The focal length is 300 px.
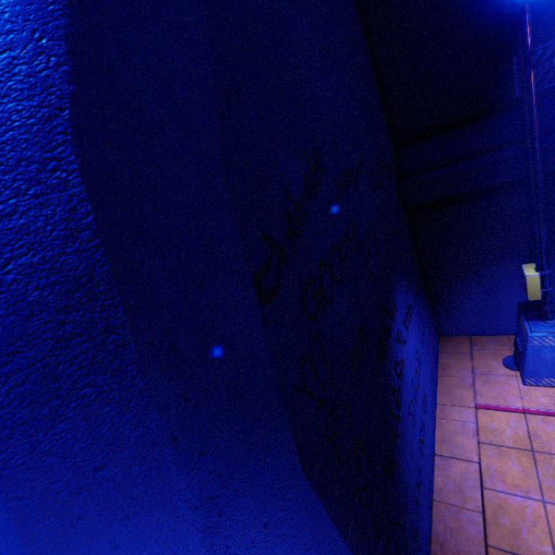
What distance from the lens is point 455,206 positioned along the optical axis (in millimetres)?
5470

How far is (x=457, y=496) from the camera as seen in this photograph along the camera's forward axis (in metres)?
4.39

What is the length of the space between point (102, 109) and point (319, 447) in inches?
88.1

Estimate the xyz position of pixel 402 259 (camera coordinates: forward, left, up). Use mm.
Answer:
(4976, -2134, 305)

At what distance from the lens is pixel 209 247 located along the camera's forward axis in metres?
1.07

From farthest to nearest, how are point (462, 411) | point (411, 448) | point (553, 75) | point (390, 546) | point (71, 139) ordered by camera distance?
point (462, 411) > point (553, 75) > point (411, 448) > point (390, 546) > point (71, 139)

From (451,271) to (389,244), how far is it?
267cm

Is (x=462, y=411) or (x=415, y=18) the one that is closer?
(x=415, y=18)

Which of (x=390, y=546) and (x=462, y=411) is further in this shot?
(x=462, y=411)

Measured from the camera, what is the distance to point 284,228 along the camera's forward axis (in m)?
2.10

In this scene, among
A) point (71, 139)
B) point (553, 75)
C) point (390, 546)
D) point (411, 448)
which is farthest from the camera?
point (553, 75)

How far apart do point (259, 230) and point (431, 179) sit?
4.62 meters

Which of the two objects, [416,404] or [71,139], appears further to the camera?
[416,404]

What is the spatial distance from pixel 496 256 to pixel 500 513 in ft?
13.6

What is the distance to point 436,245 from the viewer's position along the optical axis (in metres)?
6.01

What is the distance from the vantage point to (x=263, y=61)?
7.07 ft

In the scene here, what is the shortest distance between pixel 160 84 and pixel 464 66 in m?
5.83

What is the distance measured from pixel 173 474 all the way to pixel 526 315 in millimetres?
6622

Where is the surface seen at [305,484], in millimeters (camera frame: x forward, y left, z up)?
(1364, -129, -938)

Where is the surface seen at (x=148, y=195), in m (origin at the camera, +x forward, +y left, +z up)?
(0.90, 0.39, 0.25)

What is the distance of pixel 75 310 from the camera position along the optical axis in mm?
794

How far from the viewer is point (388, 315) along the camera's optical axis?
389cm

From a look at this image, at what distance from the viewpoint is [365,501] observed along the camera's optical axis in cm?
259
